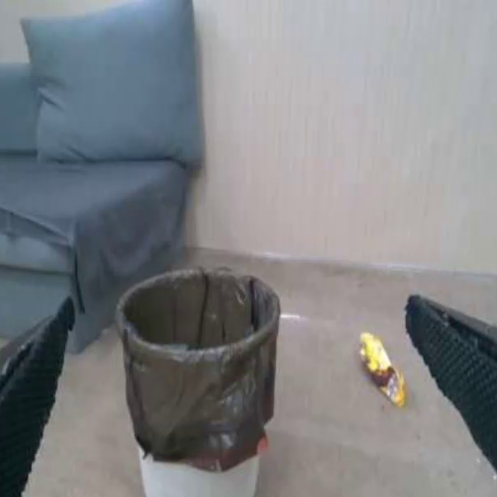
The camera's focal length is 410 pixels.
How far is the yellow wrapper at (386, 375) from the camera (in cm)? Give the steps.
Actual size: about 17.8 cm
Opposite edges: (361, 335), (404, 404)
Size in pixels = sqrt((404 - 361)^2 + (404 - 335)^2) = 81 px
Distance from the camera = focal length * actual size / size in pixels = 410 * 17.8 / 81 = 90.1 cm
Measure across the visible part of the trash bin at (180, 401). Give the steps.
Actual size: about 21.0 cm
Opposite edges: (127, 401), (273, 401)
Size in pixels = 273 - 127 = 146 px
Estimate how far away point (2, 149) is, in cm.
176.8
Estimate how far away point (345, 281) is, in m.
1.46
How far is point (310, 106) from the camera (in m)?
1.47
